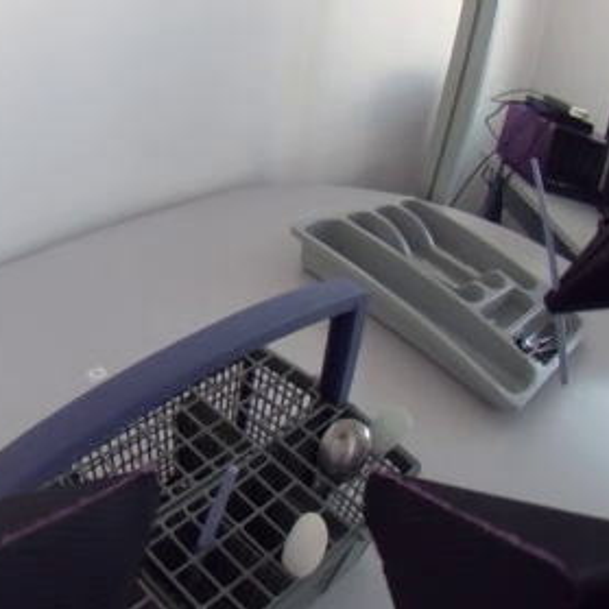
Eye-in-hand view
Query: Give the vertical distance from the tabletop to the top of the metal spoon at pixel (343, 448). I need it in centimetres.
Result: 14.7 centimeters.
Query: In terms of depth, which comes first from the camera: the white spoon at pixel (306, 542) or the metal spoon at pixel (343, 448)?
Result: The white spoon.
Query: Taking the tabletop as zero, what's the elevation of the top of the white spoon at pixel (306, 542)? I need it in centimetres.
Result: 15.0 centimeters.
